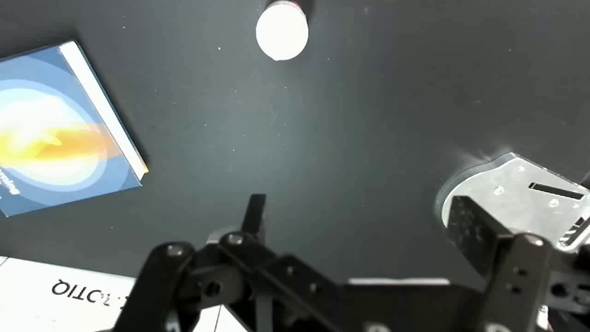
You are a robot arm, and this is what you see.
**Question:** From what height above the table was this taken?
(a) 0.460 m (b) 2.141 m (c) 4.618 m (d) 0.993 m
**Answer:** (a)

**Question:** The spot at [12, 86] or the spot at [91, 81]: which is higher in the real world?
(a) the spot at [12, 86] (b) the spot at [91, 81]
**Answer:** (a)

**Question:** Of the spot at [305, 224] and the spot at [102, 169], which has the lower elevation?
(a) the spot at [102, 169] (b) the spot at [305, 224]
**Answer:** (b)

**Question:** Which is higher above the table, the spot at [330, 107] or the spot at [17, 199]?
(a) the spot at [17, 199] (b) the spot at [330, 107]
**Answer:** (a)

